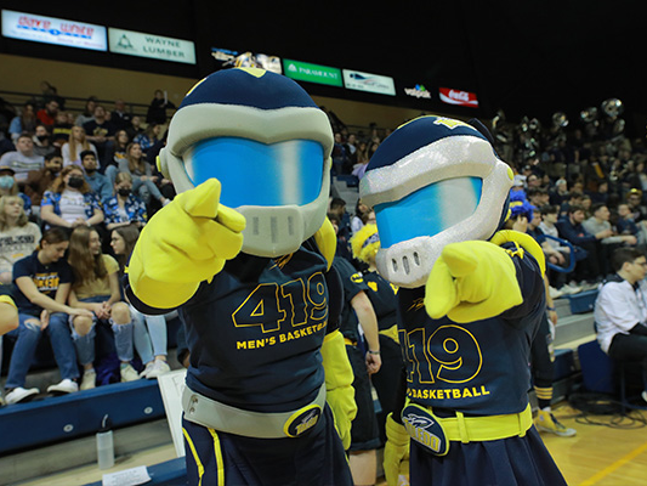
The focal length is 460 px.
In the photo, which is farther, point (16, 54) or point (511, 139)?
point (511, 139)

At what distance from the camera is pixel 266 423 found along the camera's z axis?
48.7 inches

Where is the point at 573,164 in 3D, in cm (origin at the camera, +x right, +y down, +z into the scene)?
(628, -197, 1137)

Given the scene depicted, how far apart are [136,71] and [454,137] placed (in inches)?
369

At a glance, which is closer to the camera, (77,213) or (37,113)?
(77,213)

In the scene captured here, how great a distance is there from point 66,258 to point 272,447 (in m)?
3.17

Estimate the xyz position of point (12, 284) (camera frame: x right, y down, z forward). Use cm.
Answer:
(-220, 30, 334)

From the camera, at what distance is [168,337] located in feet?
12.4

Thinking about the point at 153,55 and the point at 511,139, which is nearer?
the point at 153,55

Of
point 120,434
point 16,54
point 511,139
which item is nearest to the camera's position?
point 120,434

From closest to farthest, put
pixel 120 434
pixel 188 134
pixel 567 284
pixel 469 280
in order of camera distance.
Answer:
1. pixel 469 280
2. pixel 188 134
3. pixel 120 434
4. pixel 567 284

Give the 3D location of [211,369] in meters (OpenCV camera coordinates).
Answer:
(-0.30, 0.34, 1.24)

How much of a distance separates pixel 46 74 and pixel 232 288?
9431 millimetres

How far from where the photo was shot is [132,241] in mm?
3659

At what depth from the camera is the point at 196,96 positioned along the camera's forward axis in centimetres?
123

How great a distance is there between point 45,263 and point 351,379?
2.65m

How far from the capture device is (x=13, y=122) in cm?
637

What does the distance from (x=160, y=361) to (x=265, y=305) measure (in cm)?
225

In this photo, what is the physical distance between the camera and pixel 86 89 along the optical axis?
8.98m

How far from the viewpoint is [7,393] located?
9.12ft

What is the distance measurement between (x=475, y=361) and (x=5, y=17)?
9.83 m

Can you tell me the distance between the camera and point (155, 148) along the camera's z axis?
19.3 feet

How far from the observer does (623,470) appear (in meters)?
2.82
